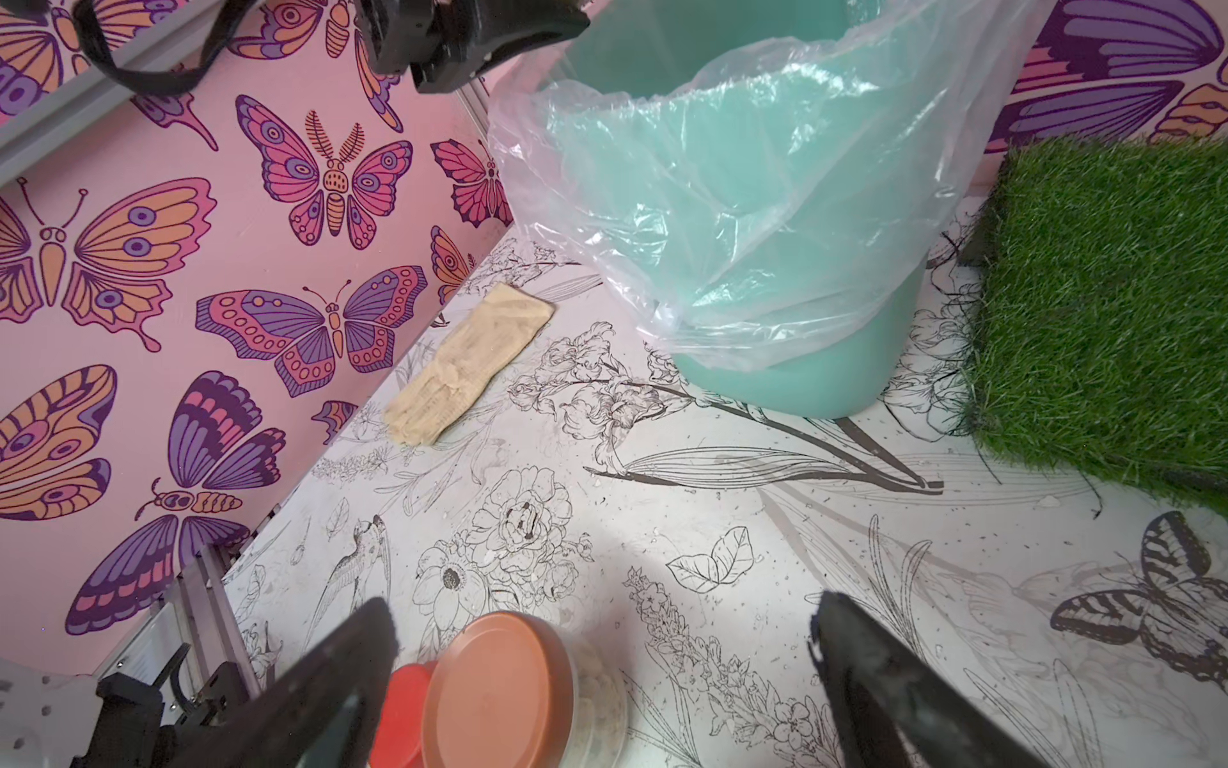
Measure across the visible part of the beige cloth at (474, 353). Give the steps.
True span ≈ 24.4 cm
Edge pixels: (396, 440), (528, 295)
Span in pixels = √((528 − 396)² + (440 − 295)²) = 196 px
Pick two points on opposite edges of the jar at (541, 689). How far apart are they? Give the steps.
True span ≈ 12.0 cm
Edge pixels: (428, 689), (624, 689)
Span in pixels = 624 − 428 = 196 px
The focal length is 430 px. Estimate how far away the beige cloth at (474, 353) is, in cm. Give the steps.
Depth = focal length × true span ÷ span in pixels = 430 × 24.4 ÷ 196 = 53.5 cm
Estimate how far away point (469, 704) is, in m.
0.228
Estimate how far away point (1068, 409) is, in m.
0.256
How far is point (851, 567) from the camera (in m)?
0.285
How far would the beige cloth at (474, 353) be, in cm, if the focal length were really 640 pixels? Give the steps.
Depth = focal length × true span ÷ span in pixels = 640 × 24.4 ÷ 196 = 79.7 cm
